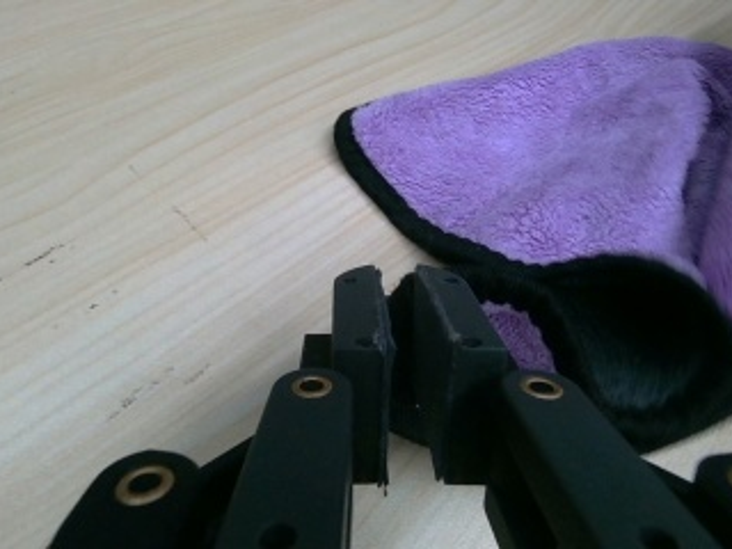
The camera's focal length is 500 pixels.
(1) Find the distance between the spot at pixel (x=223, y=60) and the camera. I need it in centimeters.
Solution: Around 22.7 cm.
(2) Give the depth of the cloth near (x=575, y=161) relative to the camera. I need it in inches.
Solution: Around 8.6 in.
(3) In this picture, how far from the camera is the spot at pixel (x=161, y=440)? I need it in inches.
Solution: Around 5.3 in.
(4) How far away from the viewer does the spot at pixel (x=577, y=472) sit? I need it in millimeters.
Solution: Around 56 mm.
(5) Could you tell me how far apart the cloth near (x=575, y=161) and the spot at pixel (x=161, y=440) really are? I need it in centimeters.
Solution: Around 19.4 cm.
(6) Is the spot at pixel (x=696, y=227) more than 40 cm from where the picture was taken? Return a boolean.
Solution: False
